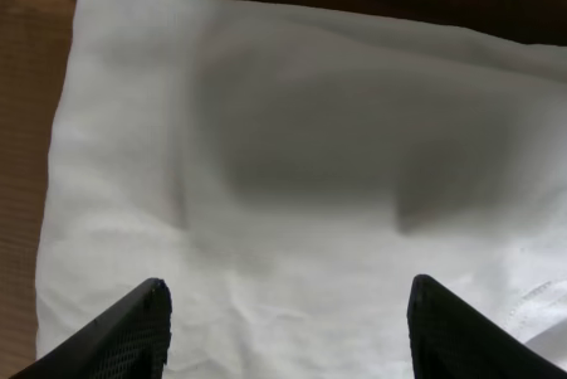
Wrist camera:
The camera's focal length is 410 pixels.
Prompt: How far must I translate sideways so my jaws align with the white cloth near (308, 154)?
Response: right by 0.010m

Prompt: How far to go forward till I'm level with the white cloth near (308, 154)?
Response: about 0.053m

